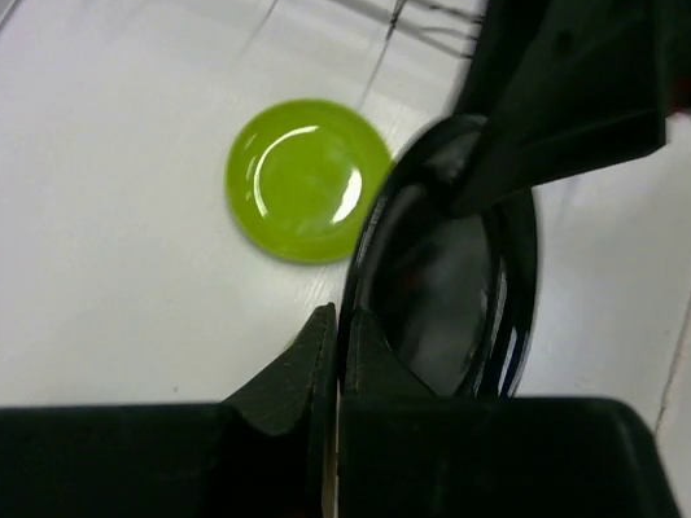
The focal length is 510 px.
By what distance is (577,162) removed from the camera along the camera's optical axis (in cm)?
18.5

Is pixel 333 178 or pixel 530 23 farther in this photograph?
pixel 333 178

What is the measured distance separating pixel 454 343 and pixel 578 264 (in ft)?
1.092

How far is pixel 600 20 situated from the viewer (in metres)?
0.135

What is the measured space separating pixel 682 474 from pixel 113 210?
0.566 metres

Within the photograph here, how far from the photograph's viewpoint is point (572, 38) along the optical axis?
0.139 metres

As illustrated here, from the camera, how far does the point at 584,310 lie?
1.545 ft

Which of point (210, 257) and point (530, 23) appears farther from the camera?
point (210, 257)

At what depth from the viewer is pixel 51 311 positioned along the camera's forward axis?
43.1 centimetres

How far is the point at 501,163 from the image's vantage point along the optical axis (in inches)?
7.13

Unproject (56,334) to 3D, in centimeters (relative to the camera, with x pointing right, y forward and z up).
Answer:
(-23.8, 42.8, -6.3)

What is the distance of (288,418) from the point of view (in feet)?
0.237

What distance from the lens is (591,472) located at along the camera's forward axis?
3.0cm

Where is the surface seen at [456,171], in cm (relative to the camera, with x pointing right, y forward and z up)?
(4.3, 19.3, 3.4)

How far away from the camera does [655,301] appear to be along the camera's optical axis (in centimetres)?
47.9

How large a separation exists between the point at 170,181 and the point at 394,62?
0.241m

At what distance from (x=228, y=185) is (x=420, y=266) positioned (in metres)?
0.296

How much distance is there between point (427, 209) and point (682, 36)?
0.314 feet

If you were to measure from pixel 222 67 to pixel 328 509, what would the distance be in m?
0.452

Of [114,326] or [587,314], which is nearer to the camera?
[114,326]

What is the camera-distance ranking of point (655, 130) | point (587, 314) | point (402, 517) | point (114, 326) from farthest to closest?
point (587, 314) > point (114, 326) > point (655, 130) > point (402, 517)

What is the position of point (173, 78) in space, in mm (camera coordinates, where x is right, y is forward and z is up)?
(-157, 471, 165)

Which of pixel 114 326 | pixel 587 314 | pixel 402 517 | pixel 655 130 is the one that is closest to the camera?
pixel 402 517
